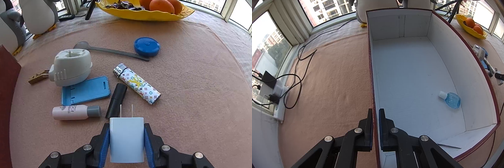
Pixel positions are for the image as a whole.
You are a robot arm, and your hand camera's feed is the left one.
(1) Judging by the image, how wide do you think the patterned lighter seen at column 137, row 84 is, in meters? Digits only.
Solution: 0.022
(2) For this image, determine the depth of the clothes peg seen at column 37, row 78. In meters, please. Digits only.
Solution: 0.173
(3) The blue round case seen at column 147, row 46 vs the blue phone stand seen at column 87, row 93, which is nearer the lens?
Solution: blue phone stand
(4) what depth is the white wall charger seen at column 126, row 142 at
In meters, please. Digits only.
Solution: 0.101
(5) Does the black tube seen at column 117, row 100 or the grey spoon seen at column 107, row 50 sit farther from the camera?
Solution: grey spoon
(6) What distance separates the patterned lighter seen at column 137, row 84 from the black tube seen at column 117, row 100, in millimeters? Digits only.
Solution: 38
